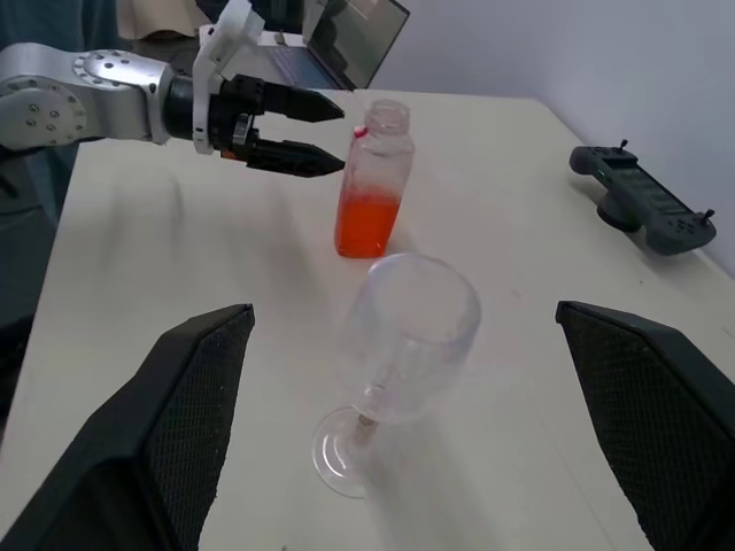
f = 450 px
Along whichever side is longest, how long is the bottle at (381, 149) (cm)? 16 cm
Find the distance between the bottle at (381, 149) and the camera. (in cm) 38 cm
